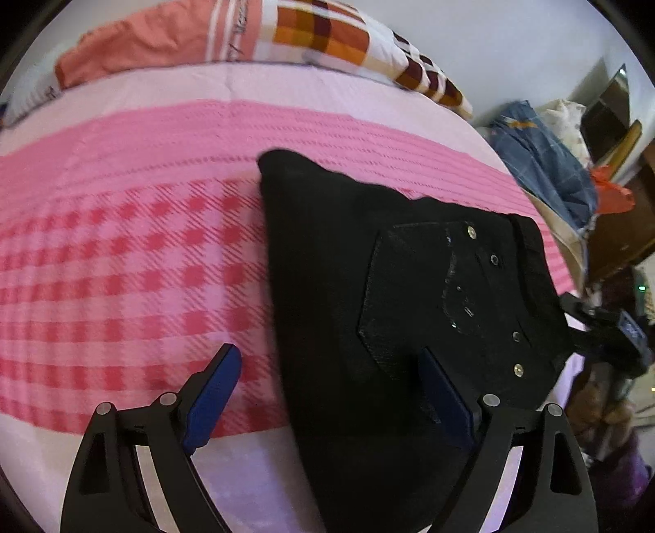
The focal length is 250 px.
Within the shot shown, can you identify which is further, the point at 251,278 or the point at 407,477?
the point at 251,278

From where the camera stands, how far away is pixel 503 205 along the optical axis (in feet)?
1.09

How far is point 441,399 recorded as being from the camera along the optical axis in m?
0.08

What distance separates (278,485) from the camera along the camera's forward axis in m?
0.10

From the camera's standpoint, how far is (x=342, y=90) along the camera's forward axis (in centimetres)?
30.8

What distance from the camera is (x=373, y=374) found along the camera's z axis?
11.0 cm

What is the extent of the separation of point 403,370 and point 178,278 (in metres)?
0.13

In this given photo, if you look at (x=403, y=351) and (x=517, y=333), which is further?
(x=517, y=333)

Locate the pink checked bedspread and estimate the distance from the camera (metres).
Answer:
(122, 254), 0.117 metres

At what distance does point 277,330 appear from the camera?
4.97 inches

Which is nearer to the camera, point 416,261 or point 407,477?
point 407,477

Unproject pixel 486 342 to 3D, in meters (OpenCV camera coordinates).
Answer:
(0.107, 0.043, 0.143)

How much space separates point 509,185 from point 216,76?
0.56m

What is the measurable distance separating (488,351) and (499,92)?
95.8 centimetres

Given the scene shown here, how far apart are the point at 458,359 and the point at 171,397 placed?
14.5cm

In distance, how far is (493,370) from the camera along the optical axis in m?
0.14

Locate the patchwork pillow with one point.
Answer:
(286, 32)

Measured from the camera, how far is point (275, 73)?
0.907ft

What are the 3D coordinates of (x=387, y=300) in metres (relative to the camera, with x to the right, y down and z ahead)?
(0.030, 0.011, 0.126)
